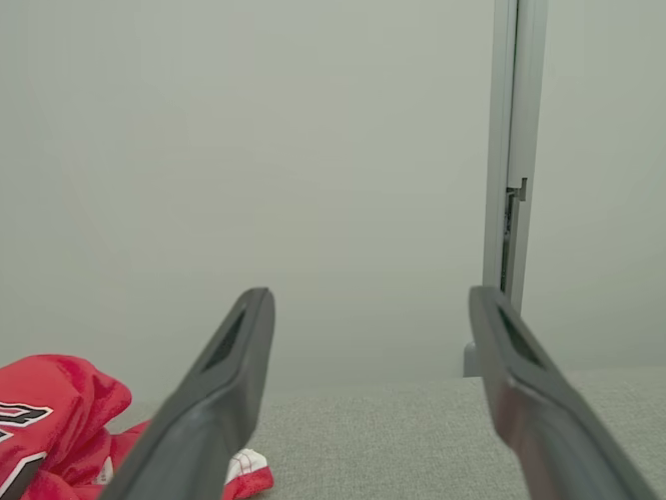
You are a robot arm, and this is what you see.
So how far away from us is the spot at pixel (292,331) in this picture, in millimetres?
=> 768
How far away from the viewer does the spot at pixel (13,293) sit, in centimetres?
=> 74.8
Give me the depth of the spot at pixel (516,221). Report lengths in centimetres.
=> 71.6
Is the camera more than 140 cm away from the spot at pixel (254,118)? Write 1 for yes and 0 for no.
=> 0
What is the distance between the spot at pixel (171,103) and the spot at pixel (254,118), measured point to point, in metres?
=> 0.107
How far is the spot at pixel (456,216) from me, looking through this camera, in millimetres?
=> 710
